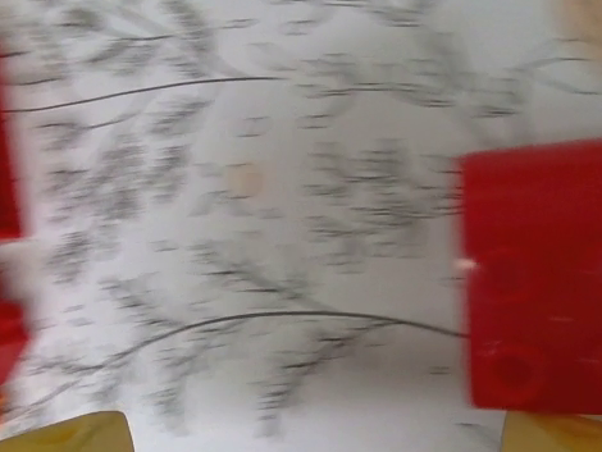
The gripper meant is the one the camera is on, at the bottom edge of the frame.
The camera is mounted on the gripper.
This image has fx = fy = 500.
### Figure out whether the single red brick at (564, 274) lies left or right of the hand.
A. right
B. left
A.

